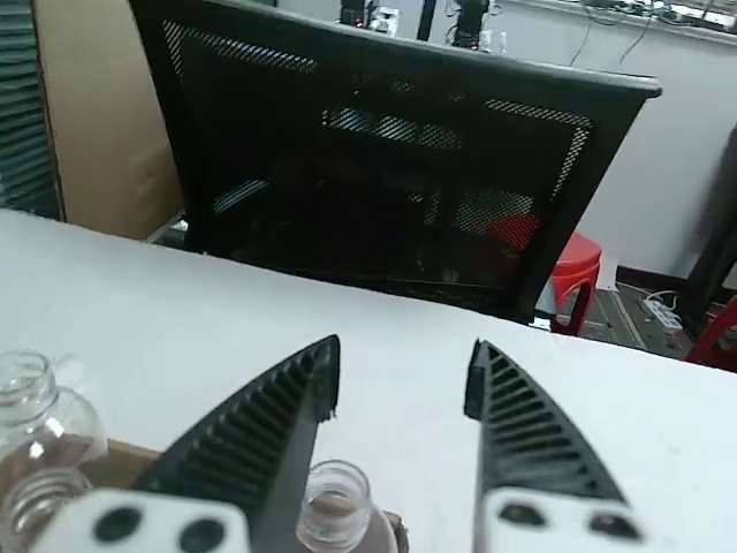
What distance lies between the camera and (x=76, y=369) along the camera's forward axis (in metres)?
0.304

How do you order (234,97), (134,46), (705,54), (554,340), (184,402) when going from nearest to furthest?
(184,402) → (554,340) → (234,97) → (134,46) → (705,54)

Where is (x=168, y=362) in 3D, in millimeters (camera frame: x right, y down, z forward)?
(-130, 53, 321)

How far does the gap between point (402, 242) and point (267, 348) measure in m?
0.256

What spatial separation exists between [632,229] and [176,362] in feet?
7.015

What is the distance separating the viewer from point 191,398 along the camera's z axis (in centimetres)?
30.0

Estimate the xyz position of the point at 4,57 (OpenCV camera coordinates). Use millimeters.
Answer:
(-613, -359, 841)

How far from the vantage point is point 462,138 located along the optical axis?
0.468 metres

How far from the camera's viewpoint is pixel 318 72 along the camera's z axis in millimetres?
455

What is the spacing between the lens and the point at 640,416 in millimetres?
342

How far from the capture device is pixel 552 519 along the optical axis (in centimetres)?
7.3

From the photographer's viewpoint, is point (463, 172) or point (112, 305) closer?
point (112, 305)

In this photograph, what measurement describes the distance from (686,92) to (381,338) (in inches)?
76.03

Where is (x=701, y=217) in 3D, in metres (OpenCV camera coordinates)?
(1.255, -0.232, 2.028)

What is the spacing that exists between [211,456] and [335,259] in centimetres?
50.8

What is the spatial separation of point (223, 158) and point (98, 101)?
692 millimetres

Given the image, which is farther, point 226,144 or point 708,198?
point 708,198

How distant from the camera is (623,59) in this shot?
1818 mm

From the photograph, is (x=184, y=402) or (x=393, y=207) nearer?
(x=184, y=402)

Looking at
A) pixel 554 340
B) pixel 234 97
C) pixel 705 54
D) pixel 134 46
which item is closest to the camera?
pixel 554 340

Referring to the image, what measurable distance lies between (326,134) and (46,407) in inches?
15.37

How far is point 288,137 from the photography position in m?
0.506

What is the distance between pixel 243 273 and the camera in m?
0.417
